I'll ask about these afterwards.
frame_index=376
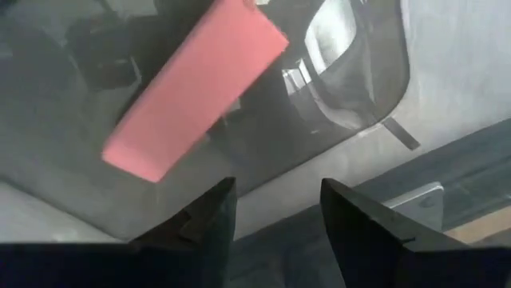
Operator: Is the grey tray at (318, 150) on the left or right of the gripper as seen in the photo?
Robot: right
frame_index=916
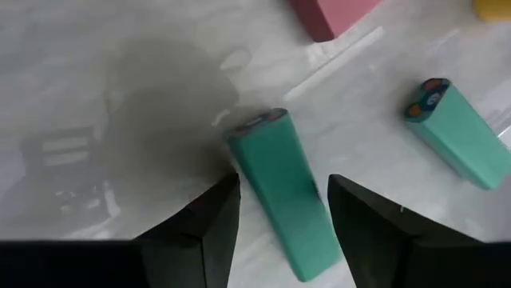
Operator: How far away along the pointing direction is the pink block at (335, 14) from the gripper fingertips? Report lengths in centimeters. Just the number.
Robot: 0.9
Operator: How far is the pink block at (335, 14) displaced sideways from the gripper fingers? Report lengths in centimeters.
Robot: right 1.9
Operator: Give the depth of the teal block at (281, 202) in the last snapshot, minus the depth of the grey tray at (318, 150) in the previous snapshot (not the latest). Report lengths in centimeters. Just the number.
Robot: -4.0
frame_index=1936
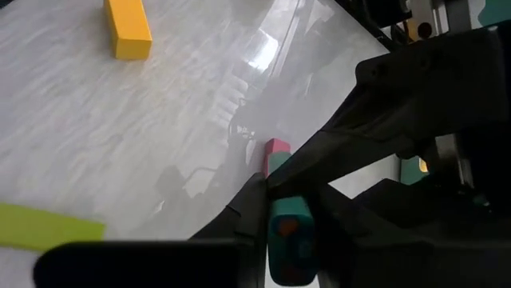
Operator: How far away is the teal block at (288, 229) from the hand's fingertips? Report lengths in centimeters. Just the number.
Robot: 3.4
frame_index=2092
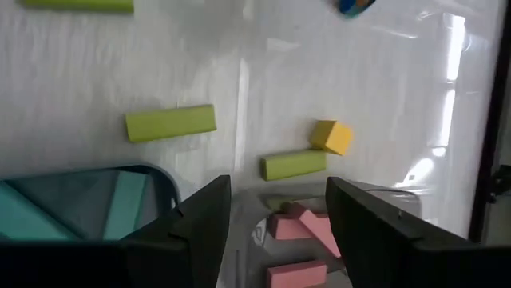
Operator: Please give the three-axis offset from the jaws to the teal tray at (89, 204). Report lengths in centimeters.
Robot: left 15.5, down 7.0 and forward 9.4
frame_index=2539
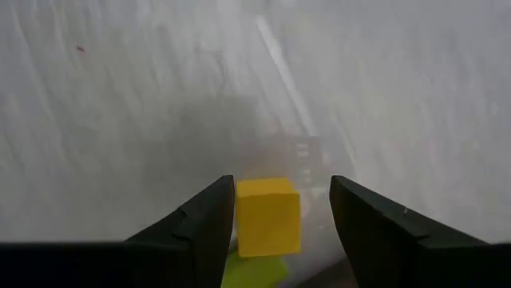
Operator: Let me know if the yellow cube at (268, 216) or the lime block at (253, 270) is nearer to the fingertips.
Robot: yellow cube
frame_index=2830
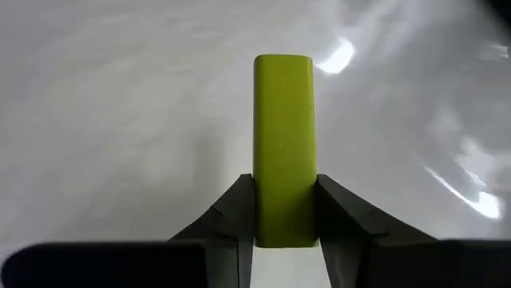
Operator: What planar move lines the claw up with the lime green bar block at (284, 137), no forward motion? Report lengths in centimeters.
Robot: right 0.0 and up 2.4
